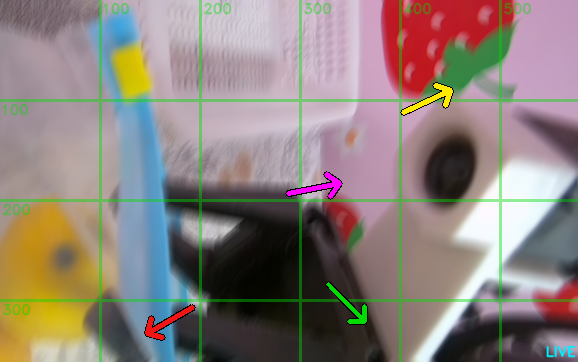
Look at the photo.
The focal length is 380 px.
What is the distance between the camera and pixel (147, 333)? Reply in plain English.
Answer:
Maybe 87 millimetres.
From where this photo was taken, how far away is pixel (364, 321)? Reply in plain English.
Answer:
Approximately 150 millimetres.
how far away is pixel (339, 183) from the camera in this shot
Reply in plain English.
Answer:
Maybe 761 millimetres.
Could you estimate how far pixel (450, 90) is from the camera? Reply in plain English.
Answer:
Around 660 millimetres.
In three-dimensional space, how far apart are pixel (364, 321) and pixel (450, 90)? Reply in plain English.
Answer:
Best guess: 577 millimetres.
